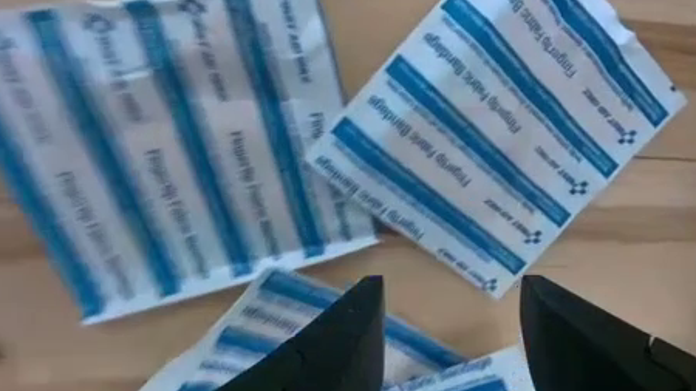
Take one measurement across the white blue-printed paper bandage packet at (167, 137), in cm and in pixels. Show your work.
Actual size ≈ 6.4 cm
Opposite edges: (4, 176), (341, 97)
Size in the image = √((341 − 4)² + (176 − 97)²) = 346 px
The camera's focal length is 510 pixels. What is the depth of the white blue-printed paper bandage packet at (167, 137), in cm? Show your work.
Distance = focal length × actual size / size in the image = 510 × 6.4 / 346 = 9.4 cm
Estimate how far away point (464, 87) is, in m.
0.104
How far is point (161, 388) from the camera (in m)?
0.118
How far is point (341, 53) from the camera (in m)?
0.096
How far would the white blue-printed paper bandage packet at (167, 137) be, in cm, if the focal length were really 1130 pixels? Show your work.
Distance = focal length × actual size / size in the image = 1130 × 6.4 / 346 = 20.9 cm
